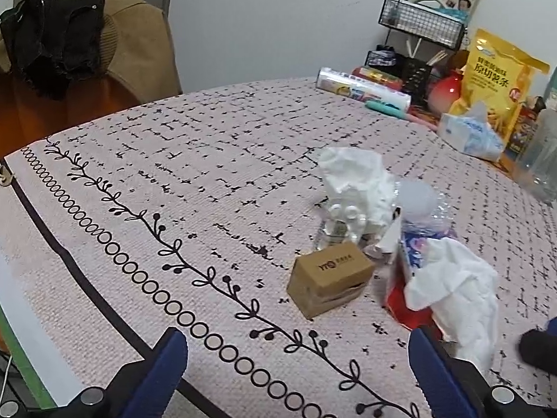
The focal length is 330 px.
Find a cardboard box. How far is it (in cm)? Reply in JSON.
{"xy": [330, 278], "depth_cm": 18.5}
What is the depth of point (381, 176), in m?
0.250
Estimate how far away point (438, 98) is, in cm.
73.9
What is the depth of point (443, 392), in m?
0.082
